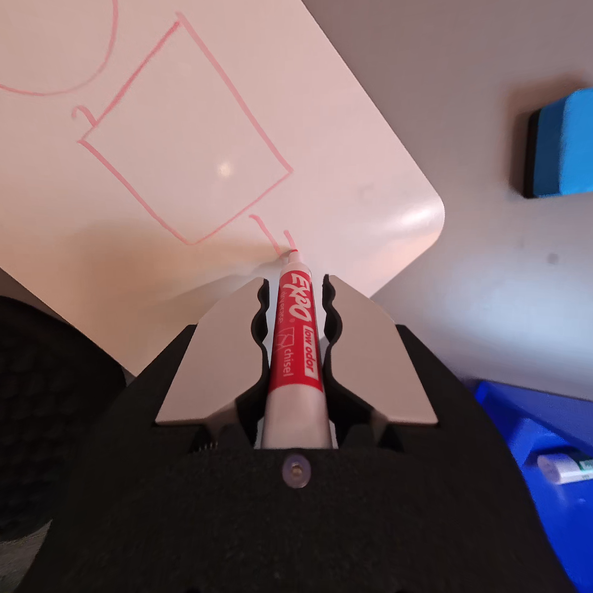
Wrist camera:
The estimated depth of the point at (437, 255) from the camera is 16 cm.
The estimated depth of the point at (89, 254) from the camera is 16 cm.
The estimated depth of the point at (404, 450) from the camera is 6 cm.
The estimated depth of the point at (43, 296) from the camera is 16 cm.
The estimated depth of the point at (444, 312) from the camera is 17 cm.
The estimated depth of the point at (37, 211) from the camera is 15 cm.
